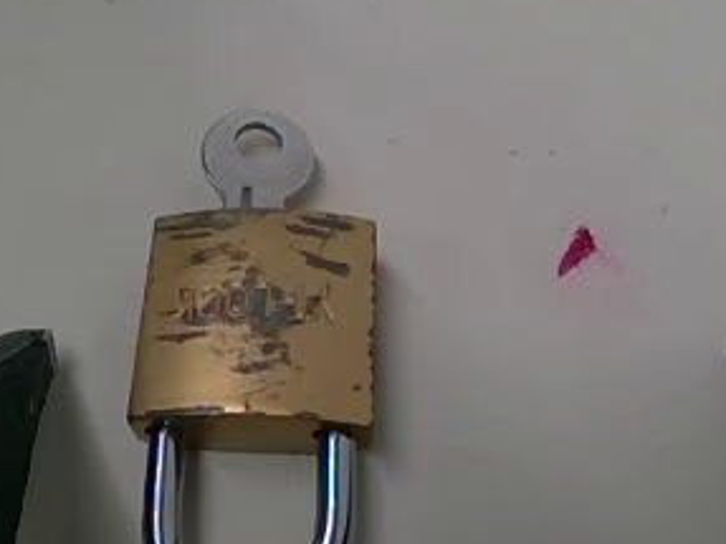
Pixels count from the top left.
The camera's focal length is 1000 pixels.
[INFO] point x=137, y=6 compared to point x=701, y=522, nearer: Point x=701, y=522
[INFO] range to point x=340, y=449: 9.8 centimeters
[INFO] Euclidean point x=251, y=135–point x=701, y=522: 6.7 centimeters
